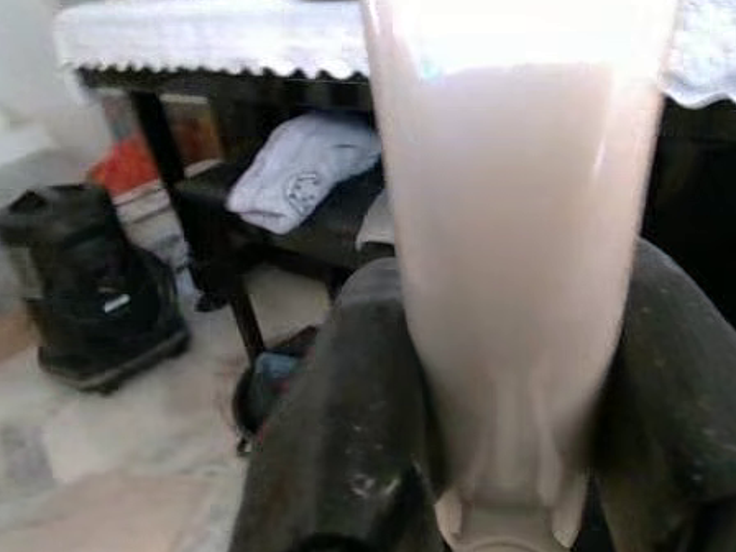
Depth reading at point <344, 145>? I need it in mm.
About 1065 mm.
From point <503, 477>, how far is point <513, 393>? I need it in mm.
About 12 mm.
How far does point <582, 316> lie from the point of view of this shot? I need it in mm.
About 59 mm.
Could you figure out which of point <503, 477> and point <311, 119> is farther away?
Point <311, 119>.
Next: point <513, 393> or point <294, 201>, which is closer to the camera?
Point <513, 393>.
